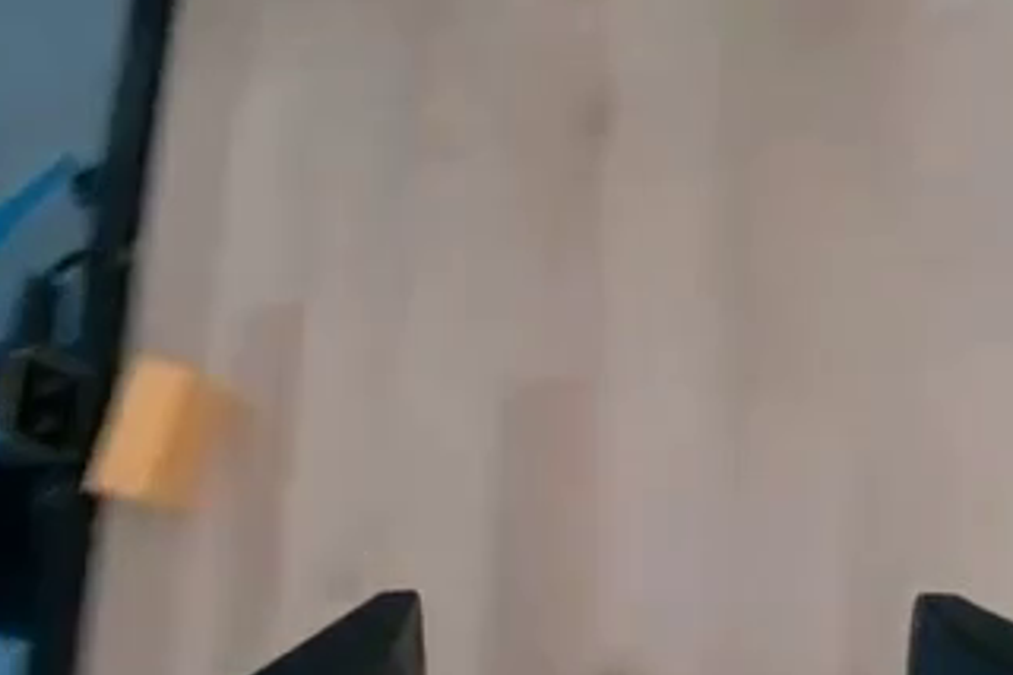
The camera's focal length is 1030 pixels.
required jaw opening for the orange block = 4.8 cm
